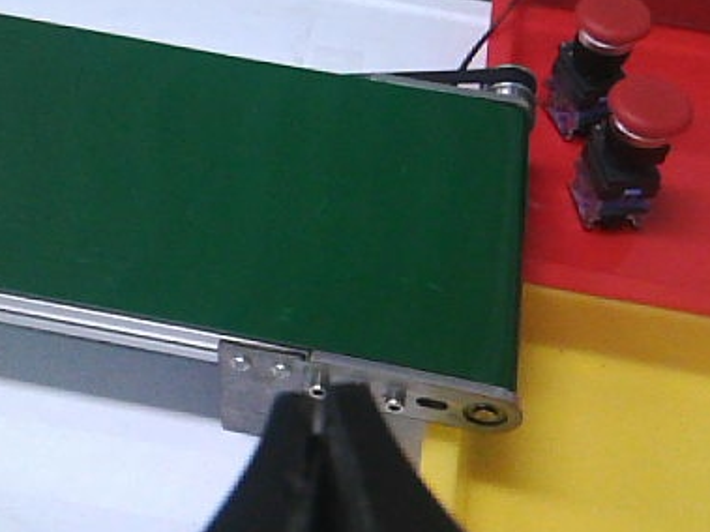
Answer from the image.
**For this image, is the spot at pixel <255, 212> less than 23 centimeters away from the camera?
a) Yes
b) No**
b

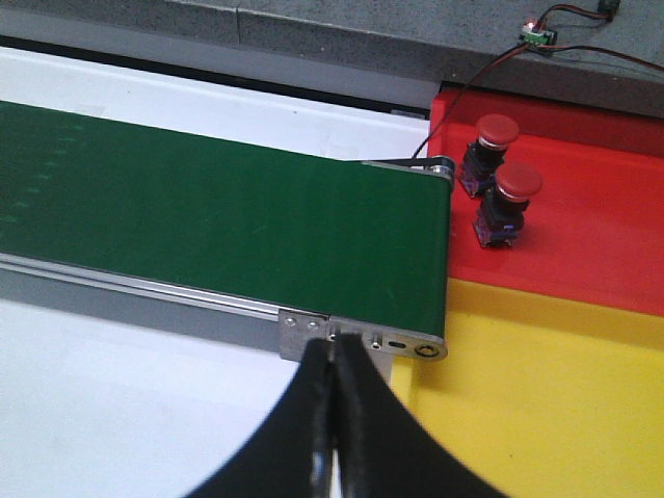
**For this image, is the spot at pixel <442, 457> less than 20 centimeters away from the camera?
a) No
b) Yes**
b

